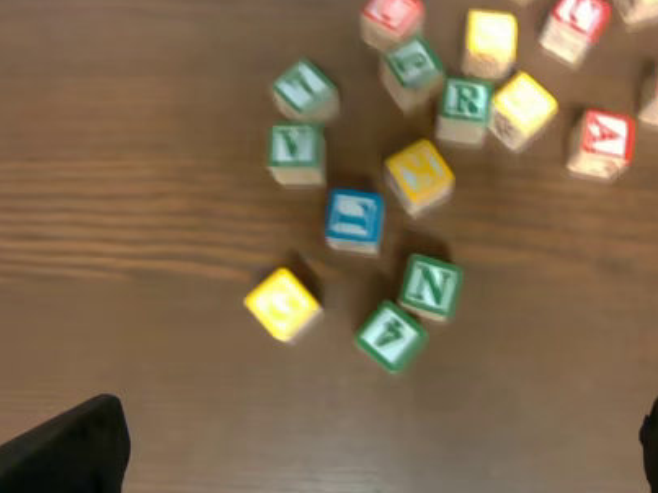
Q: What width must the gripper clear to close on the block @ x=281, y=302? Reply in plain English.
A: It's about 3.0 cm across.
Q: Camera-to-red-rimmed cube @ x=578, y=20 range? Reply in plain English.
A: I'd estimate 34.0 cm.
Q: How far do you reckon the red-rimmed cube @ x=578, y=20 is from the block @ x=281, y=302? Reply in plain English.
A: It comes to 25.8 cm.
